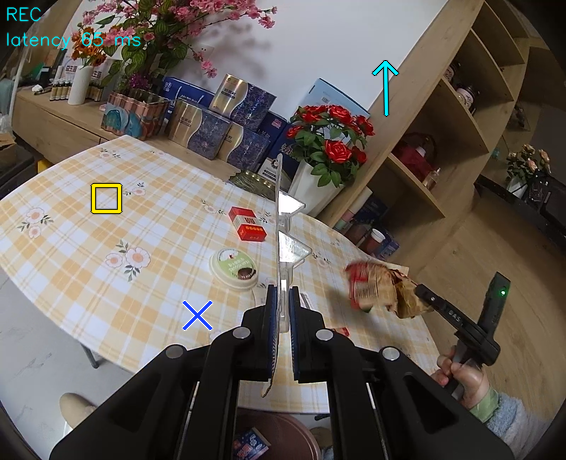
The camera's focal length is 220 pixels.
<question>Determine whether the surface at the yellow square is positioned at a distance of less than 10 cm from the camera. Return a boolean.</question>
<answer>False</answer>
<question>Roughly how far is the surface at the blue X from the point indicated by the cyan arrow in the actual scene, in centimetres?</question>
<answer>115.9 cm.</answer>
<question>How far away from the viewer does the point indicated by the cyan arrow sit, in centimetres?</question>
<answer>67.9 cm.</answer>
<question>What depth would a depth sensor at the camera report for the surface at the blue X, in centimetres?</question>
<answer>26.0 cm.</answer>
